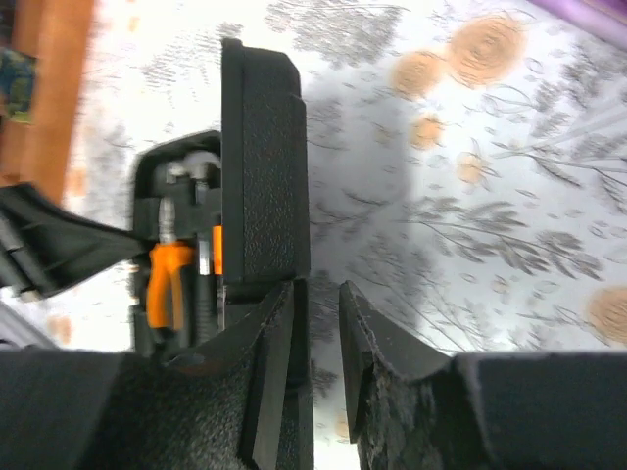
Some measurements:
<question>To move the orange handle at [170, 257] farther from the frame's centre, would a right or left pan of the camera help?</question>
<answer>Right</answer>
<question>For the shortest reach from an image edge to the orange handle, should the arm enter from the left or right edge?</question>
<answer>Left</answer>
